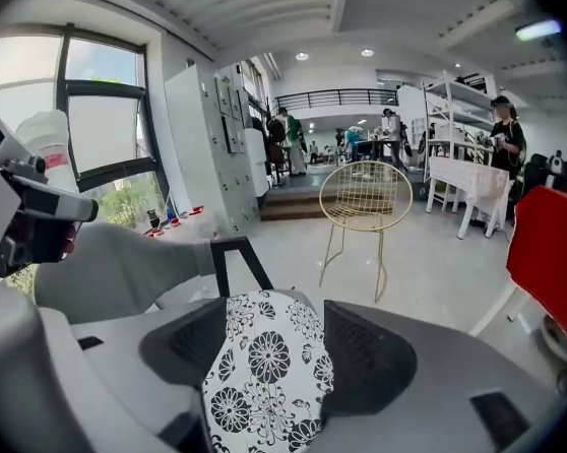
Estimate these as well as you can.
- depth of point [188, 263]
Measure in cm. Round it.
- 40 cm
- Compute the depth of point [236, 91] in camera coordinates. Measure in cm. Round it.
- 156 cm
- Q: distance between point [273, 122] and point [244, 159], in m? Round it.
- 1.24 m
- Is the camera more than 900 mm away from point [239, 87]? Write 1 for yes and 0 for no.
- 1
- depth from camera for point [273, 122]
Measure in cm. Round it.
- 244 cm
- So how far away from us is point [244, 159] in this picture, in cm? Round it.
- 183 cm
